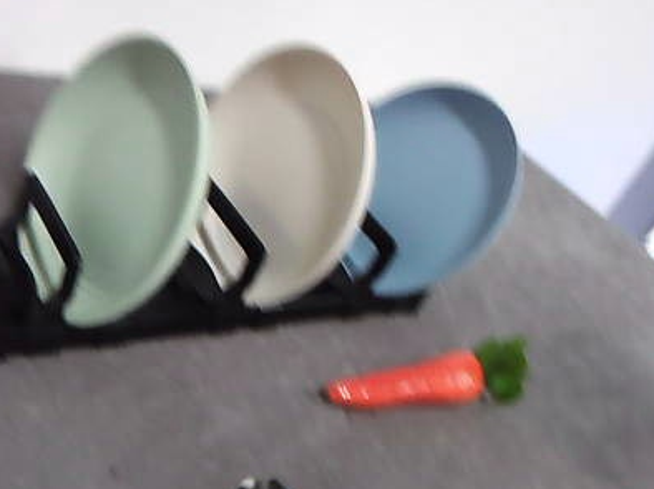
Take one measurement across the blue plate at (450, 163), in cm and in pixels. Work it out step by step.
Physical size ≈ 17.4 cm
Edge pixels: (445, 87), (445, 275)
Size in the image = 275 - 87 = 188 px
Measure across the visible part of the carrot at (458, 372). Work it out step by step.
Physical size ≈ 15.3 cm
Edge pixels: (341, 378), (527, 369)
Size in the image = sqrt((527 - 341)^2 + (378 - 369)^2) = 186 px
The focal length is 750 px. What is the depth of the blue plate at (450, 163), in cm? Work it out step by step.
Distance = focal length * physical size / size in the image = 750 * 17.4 / 188 = 69.4 cm
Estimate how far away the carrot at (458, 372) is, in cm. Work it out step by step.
Distance = focal length * physical size / size in the image = 750 * 15.3 / 186 = 61.7 cm
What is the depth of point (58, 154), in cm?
56.2
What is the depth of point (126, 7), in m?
0.82
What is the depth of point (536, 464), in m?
0.60
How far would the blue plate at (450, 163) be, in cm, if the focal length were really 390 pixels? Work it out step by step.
Distance = focal length * physical size / size in the image = 390 * 17.4 / 188 = 36.1 cm
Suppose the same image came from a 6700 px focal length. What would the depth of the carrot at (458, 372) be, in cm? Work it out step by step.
Distance = focal length * physical size / size in the image = 6700 * 15.3 / 186 = 551.1 cm
